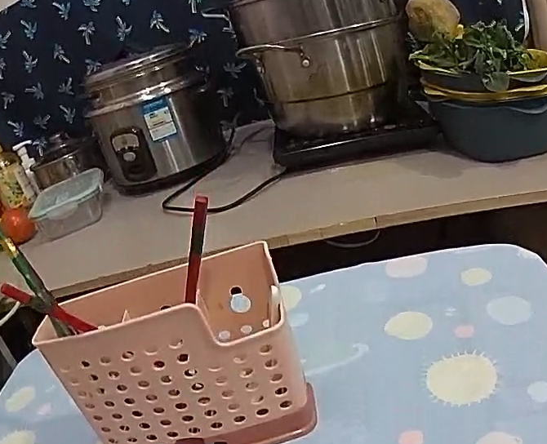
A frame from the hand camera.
* **3D dist the spot at pixel (121, 179) to the spot at pixel (526, 401):** 82.5 centimeters.
* **3D dist the spot at pixel (504, 134) to the spot at pixel (297, 8):** 35.3 centimeters.
* **3D dist the spot at pixel (475, 86) to the spot at pixel (459, 209):** 18.0 centimeters.
* **depth reading for the spot at pixel (518, 233):** 74.3 centimeters.
* **which farther the spot at pixel (297, 8) vs the spot at pixel (526, 401):** The spot at pixel (297, 8).
* **sensor-to-spot at pixel (475, 86) distance:** 65.2 centimeters.
* **closest between the spot at pixel (504, 134) and the spot at pixel (121, 179):** The spot at pixel (504, 134).
* **depth of the spot at pixel (459, 209):** 62.6 centimeters.
